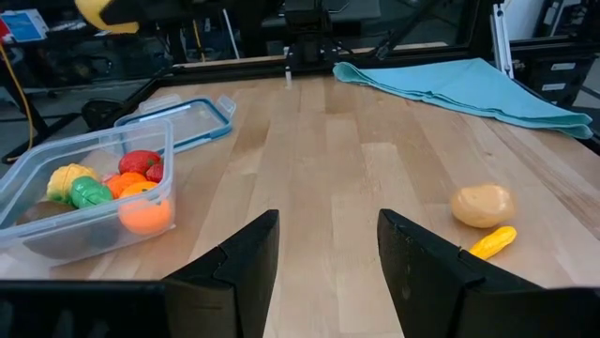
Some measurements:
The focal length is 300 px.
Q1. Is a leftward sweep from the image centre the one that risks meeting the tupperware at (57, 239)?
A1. Yes.

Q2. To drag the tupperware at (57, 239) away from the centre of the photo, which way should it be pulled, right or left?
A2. Left.

